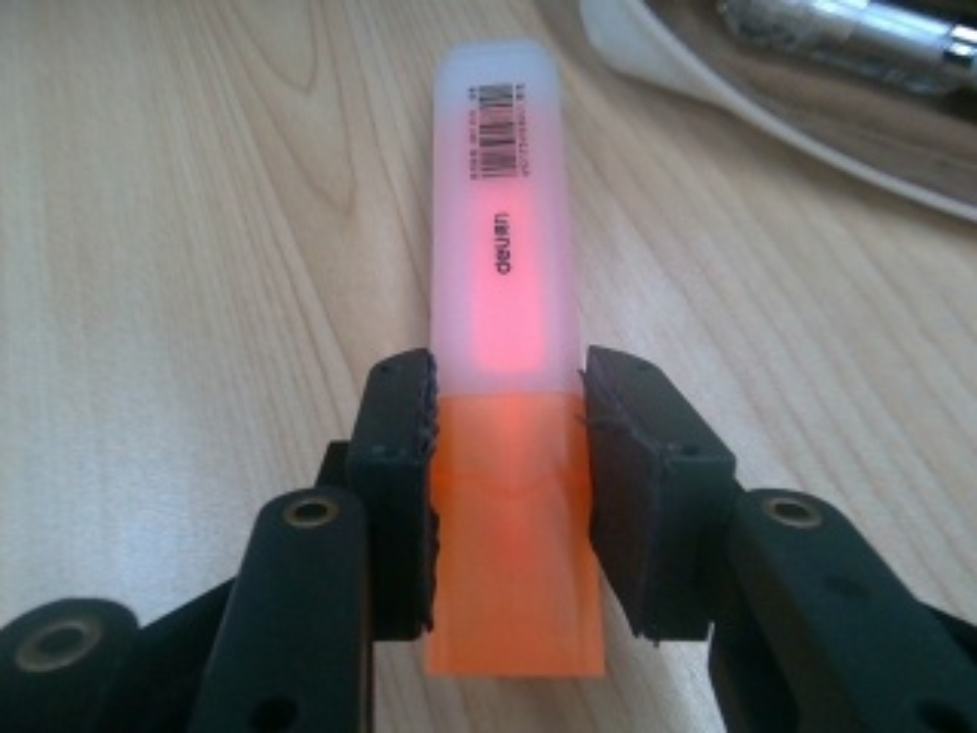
> Planning a pinch grasp on the highlighter: how wide is it?
0.8 inches
> Need depth of the highlighter from the camera.
A: 3.0 inches B: 4.5 inches
A
